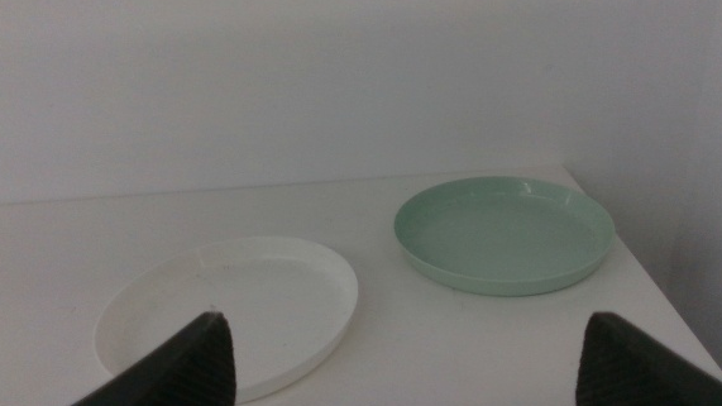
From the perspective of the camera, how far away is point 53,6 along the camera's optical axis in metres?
0.558

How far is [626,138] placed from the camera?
63.3 cm

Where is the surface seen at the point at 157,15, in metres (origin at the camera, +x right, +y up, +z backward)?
(-0.198, 0.182, -0.564)

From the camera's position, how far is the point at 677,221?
27.04 inches

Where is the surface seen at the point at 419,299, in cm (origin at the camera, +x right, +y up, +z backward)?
(4.5, -7.4, -43.7)

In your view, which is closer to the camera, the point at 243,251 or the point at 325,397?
the point at 325,397

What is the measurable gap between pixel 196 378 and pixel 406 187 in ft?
1.711

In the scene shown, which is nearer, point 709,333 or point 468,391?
point 468,391

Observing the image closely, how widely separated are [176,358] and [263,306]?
1.145 ft

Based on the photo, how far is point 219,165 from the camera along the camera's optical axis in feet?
2.106

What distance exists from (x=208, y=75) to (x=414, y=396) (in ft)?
1.297

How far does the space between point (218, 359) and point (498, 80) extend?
54.5 centimetres

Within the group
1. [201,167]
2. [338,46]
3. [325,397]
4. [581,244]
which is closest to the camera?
[325,397]

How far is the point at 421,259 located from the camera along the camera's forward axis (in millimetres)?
483

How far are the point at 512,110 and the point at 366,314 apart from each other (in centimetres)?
30.9

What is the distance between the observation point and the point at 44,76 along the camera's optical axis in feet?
1.939

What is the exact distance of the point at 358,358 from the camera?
0.383 metres

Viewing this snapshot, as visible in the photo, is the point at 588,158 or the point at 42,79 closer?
the point at 42,79

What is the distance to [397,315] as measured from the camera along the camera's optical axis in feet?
1.383

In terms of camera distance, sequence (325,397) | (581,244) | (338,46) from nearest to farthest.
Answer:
1. (325,397)
2. (581,244)
3. (338,46)

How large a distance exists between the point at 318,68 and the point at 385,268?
23.4cm

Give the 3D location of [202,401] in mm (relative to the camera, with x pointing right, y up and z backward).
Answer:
(-27, -34, -100)

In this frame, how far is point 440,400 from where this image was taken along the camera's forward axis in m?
0.351
